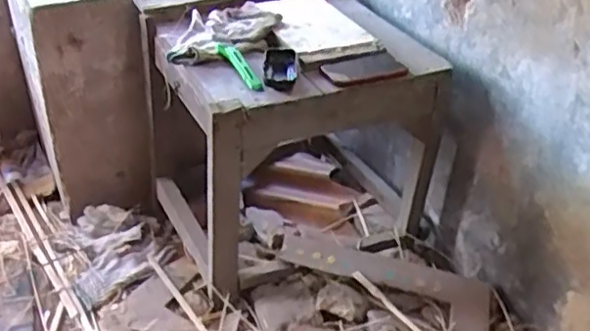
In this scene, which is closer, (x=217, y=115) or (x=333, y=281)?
(x=217, y=115)

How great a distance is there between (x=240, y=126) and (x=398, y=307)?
1.482 feet

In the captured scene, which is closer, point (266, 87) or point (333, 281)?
point (266, 87)

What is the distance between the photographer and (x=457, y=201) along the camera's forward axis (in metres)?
1.292

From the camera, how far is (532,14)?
996 mm

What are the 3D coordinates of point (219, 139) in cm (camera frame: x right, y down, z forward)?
(-11.8, -4.1, 102.6)

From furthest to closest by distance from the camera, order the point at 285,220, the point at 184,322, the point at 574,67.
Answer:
the point at 285,220 → the point at 184,322 → the point at 574,67

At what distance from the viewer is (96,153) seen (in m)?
1.448

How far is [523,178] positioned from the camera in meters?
1.118

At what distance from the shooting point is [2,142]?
5.470ft

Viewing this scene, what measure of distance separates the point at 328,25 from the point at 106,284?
0.629 m

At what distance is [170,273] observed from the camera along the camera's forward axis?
126.7 centimetres

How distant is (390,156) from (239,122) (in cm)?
56.5

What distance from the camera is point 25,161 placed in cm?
161.4

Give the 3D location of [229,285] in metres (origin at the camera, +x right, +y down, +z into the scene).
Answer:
(-0.118, 0.214, 1.190)

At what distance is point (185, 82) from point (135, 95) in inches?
12.89

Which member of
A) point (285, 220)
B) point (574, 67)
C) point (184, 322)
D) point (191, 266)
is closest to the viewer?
point (574, 67)

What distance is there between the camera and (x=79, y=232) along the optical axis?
133.9cm

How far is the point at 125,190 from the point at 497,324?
2.703ft

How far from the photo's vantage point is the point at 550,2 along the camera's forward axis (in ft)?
3.161

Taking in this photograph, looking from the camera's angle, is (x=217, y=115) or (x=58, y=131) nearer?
(x=217, y=115)

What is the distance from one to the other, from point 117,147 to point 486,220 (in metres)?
0.788

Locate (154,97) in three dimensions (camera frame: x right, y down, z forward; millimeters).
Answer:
(-280, -135, 1294)
